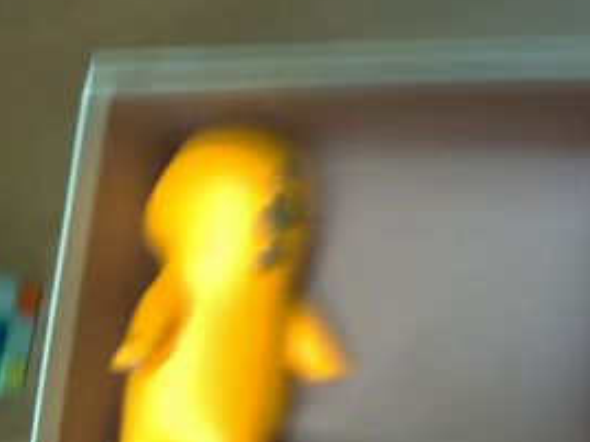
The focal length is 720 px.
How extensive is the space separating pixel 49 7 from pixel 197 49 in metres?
0.10

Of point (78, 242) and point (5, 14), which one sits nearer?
point (78, 242)

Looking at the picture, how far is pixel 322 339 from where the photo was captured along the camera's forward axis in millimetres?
286

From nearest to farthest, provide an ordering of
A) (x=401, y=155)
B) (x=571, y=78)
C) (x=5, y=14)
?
(x=571, y=78)
(x=401, y=155)
(x=5, y=14)

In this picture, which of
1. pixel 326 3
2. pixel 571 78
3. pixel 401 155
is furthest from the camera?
pixel 326 3

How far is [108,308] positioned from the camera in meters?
0.26

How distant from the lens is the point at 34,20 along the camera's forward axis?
0.39m

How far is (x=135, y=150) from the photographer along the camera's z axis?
0.888 ft

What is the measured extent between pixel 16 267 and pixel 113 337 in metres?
0.12

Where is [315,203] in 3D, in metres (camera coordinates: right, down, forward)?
(0.008, -0.007, 0.315)

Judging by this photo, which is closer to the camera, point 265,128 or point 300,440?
point 265,128

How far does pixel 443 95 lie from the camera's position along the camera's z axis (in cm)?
23.7

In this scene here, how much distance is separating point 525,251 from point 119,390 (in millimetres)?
167

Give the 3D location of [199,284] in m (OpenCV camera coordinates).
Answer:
(-0.036, 0.024, 0.261)

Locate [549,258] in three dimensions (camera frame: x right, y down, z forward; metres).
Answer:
(0.097, 0.015, 0.283)

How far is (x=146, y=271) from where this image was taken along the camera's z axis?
281 millimetres

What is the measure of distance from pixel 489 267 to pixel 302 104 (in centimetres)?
10.1

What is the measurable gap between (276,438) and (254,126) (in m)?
0.13

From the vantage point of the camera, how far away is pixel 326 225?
12.29 inches

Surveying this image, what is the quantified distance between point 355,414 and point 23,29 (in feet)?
0.89

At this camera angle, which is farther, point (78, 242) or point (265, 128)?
point (265, 128)

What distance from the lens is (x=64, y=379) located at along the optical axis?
242 mm

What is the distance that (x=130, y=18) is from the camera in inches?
14.50
